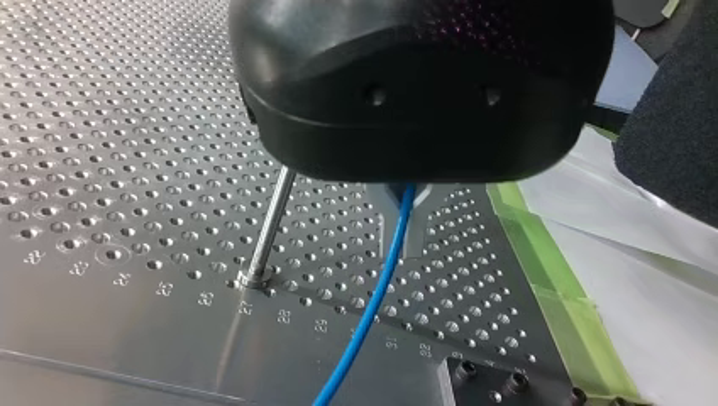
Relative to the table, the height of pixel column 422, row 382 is 0.00 m.
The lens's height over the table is 0.19 m.
